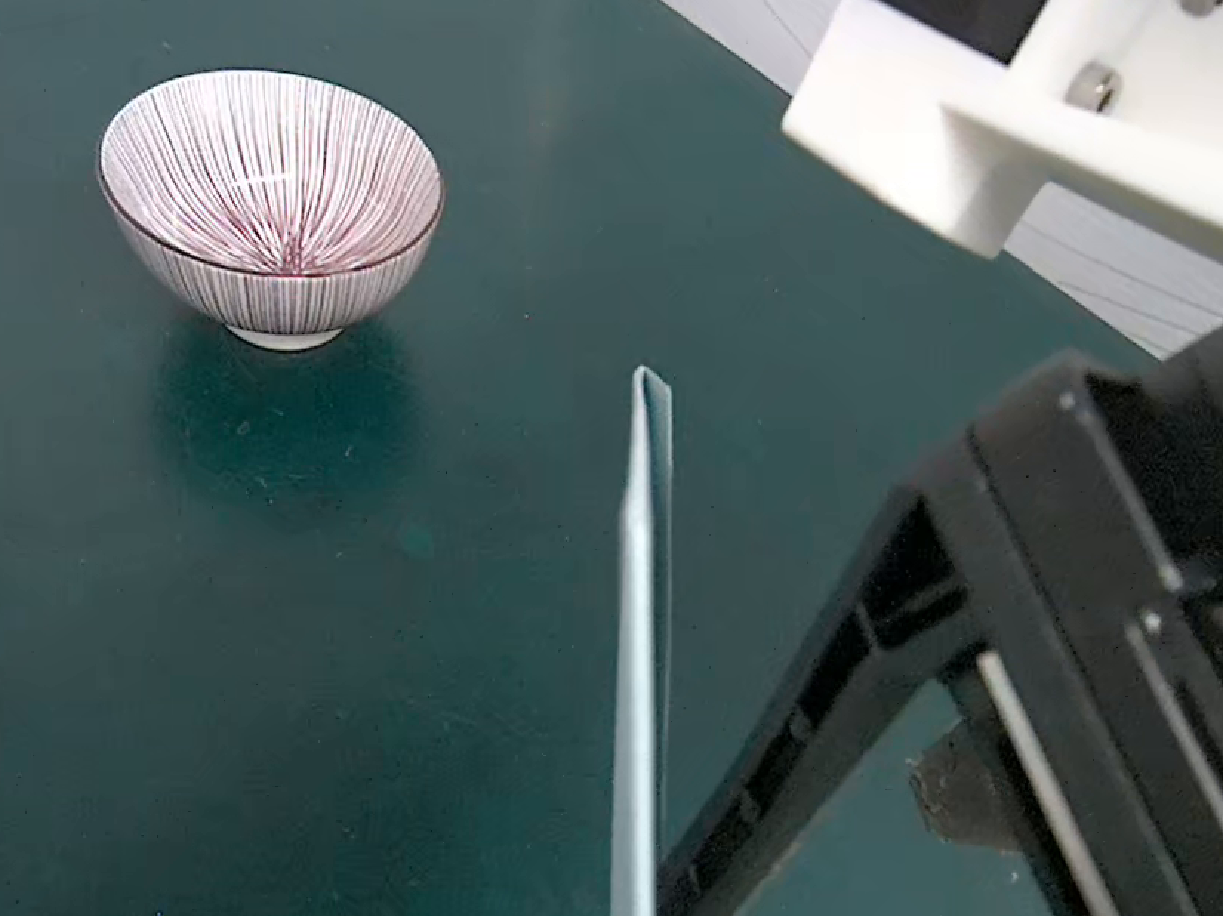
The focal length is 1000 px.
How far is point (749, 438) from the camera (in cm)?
40.6
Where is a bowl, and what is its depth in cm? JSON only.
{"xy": [268, 178], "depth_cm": 38.3}
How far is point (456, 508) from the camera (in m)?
0.347
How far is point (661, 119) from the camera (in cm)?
54.0
